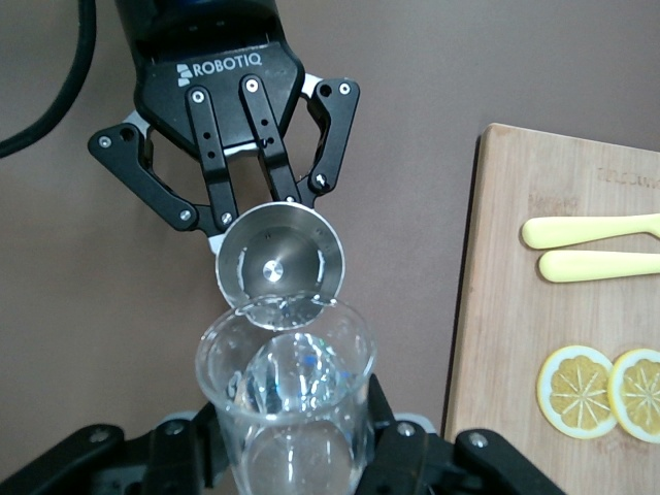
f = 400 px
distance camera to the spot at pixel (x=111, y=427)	3.9 in
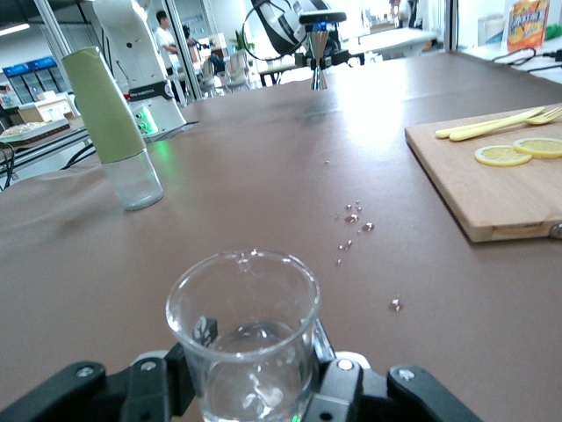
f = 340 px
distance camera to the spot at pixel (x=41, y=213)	24.5 in
